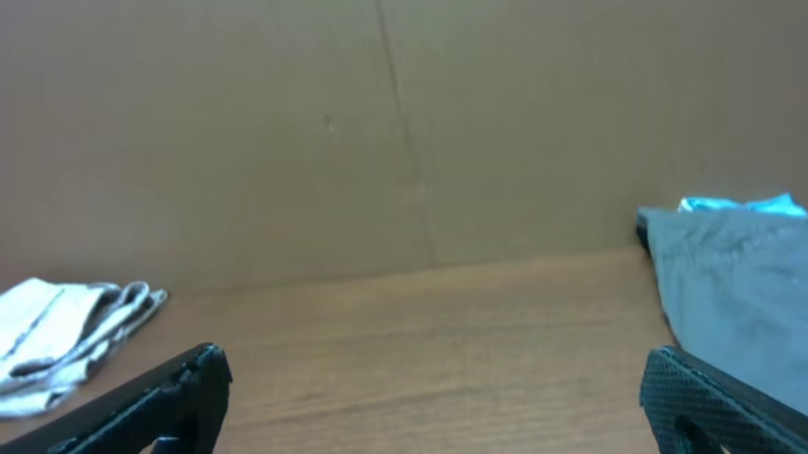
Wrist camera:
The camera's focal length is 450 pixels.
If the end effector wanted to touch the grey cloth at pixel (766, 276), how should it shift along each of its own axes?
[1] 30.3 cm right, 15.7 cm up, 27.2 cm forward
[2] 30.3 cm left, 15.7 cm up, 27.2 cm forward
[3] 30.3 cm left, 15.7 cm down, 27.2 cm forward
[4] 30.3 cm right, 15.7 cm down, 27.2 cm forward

[4] 30.3 cm right, 15.7 cm down, 27.2 cm forward

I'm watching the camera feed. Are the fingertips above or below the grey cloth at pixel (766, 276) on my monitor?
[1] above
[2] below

[2] below

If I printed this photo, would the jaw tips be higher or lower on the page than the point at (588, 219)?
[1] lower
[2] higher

[1] lower

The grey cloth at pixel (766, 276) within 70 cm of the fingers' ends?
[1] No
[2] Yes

[2] Yes

